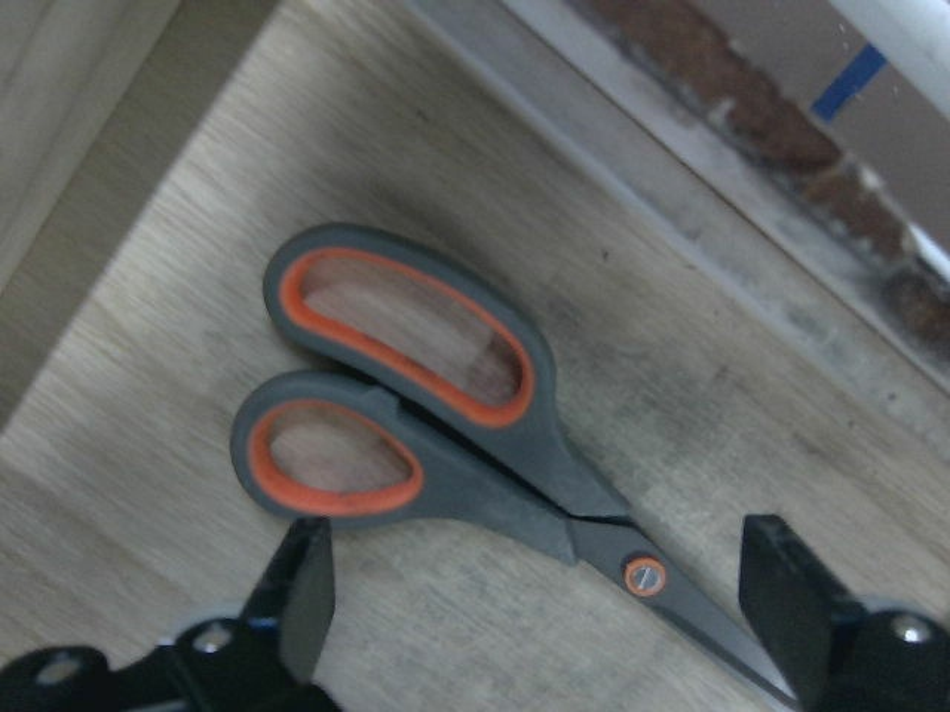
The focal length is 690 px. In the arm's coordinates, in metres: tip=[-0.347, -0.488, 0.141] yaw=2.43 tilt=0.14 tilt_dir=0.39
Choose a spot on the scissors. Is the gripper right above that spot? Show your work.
Scissors: pixel (512, 487)
Spot straight below the gripper: (537, 493)
Error right in the image ~ -0.006 m
Error up in the image ~ 0.000 m
Image right, in the arm's axes = (cos(yaw), sin(yaw)) = (cos(2.43), sin(2.43)) = (-0.757, 0.653)
Image up, in the arm's axes = (-sin(yaw), cos(yaw)) = (-0.653, -0.757)
Move = error right * image right + error up * image up = -0.006 * (-0.757, 0.653) + 0.000 * (-0.653, -0.757) = (0.005, -0.004) m
Goal = tip + move = (-0.347, -0.488) + (0.005, -0.004) = (-0.342, -0.492) m
Distance to move = sqrt(0.005**2 + (-0.004)**2) = 0.006 m
Lined up (within 0.02 m)? 0.006 < 0.02, so yes
